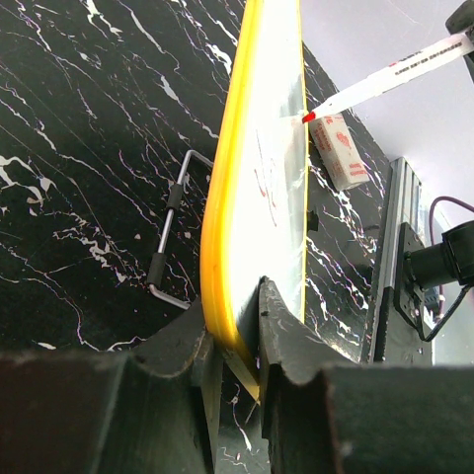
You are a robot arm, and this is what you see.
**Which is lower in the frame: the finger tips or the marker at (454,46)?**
the finger tips

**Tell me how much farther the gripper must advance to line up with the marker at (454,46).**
9.2 centimetres

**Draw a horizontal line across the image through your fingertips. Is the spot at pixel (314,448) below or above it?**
below

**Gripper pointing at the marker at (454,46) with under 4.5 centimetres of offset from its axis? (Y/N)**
N

